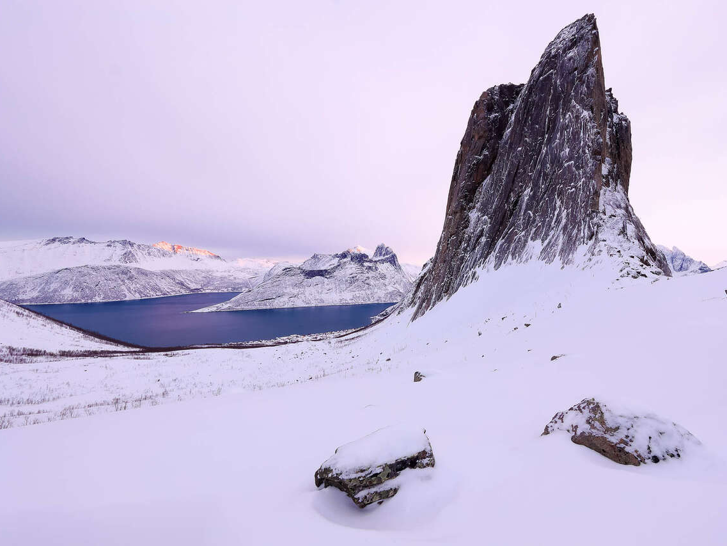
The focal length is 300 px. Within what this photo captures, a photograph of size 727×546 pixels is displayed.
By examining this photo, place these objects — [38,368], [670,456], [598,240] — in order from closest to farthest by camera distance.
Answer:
[670,456], [598,240], [38,368]

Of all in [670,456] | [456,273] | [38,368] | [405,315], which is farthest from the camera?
[405,315]

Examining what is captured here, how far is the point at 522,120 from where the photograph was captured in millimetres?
27027

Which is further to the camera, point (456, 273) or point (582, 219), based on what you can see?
point (456, 273)

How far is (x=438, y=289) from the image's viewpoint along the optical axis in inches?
1256

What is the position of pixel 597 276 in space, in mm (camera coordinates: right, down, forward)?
(11770, 167, 14208)

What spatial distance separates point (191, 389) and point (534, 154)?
29.9 meters

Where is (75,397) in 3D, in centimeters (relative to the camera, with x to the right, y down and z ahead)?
(-1290, 561, 1413)

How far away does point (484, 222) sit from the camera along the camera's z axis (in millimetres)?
28155

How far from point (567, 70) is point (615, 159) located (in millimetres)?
8542

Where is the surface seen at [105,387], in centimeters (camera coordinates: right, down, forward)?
(-1339, 597, 1630)

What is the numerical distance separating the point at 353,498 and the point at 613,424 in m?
2.72

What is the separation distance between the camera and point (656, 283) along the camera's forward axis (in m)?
10.1

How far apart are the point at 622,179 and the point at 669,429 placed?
2998 cm

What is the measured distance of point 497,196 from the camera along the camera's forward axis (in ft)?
90.1

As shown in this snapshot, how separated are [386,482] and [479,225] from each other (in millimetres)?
29122

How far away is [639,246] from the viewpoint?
1634cm

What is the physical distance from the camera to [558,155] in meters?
22.0

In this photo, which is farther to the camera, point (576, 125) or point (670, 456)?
point (576, 125)

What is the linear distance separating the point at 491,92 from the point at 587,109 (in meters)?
14.0

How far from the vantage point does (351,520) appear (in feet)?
8.27

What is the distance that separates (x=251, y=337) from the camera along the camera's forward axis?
74.0 metres

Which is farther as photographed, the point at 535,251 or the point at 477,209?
the point at 477,209
